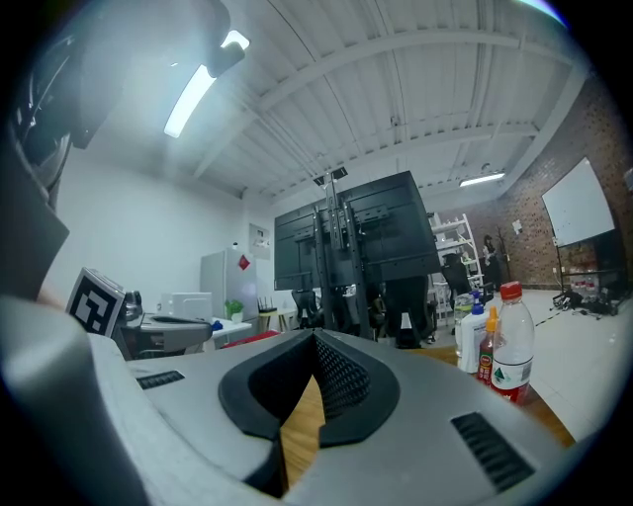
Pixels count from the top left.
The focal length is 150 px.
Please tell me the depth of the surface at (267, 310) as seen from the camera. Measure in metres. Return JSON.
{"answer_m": 2.18}
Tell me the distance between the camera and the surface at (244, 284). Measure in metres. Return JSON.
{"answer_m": 1.83}
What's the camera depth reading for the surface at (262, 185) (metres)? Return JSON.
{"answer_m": 2.78}
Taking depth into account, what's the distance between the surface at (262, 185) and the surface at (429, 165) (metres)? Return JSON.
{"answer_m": 3.49}
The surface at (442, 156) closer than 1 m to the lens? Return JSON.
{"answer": false}
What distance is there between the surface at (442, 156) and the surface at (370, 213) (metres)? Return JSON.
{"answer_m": 2.97}
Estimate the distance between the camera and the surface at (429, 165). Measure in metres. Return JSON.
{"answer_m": 2.42}
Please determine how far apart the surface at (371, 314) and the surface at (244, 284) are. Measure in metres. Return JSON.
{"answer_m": 1.84}
